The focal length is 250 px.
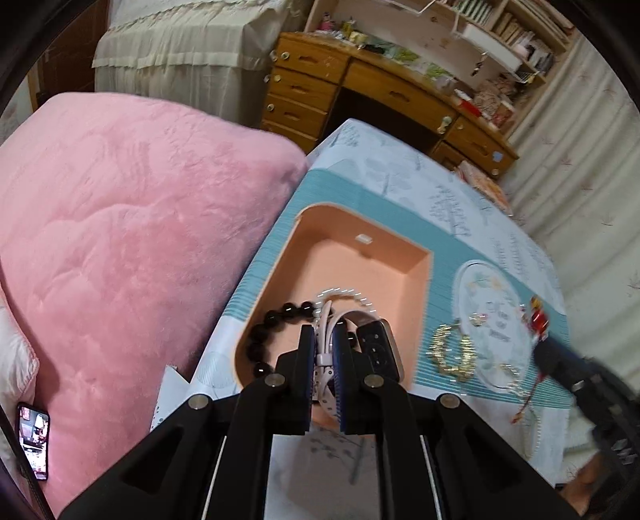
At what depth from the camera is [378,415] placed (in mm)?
67

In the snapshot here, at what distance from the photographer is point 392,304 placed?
24.4cm

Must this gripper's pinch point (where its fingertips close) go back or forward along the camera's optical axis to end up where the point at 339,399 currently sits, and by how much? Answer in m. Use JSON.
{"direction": "back", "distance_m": 0.054}

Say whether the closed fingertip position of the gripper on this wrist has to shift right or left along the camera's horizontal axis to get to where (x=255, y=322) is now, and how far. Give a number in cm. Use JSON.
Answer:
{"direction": "left", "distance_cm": 4.8}

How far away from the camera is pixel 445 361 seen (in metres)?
0.230

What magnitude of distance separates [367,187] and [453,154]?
2.890 feet

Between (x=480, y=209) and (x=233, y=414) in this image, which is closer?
(x=233, y=414)

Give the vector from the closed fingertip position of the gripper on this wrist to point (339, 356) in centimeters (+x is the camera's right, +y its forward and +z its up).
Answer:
(0.9, -3.2, -0.1)

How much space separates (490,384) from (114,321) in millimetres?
519

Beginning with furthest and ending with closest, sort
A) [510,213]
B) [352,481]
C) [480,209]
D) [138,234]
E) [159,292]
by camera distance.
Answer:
[510,213]
[480,209]
[138,234]
[159,292]
[352,481]

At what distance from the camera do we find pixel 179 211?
0.375 meters

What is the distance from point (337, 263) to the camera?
251 mm

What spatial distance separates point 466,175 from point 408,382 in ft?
2.923

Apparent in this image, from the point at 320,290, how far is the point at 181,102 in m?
1.429

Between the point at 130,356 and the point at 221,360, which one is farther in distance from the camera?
the point at 130,356

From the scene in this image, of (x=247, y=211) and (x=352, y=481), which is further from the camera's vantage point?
(x=247, y=211)

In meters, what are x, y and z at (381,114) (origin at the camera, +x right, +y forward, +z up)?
(0.278, 0.914, 0.702)

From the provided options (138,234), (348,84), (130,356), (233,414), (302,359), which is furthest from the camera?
(348,84)

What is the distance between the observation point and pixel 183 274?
0.338 m

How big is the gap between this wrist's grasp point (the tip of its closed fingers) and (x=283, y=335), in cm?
7.8

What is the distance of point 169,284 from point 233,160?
11.51 inches

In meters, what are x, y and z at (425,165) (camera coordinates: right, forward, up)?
(0.210, 0.422, 0.210)

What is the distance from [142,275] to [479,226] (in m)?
0.580

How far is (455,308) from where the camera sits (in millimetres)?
271

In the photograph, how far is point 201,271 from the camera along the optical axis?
356 millimetres

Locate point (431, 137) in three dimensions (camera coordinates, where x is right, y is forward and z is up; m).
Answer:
(0.505, 0.898, 0.597)

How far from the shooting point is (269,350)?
0.625 feet
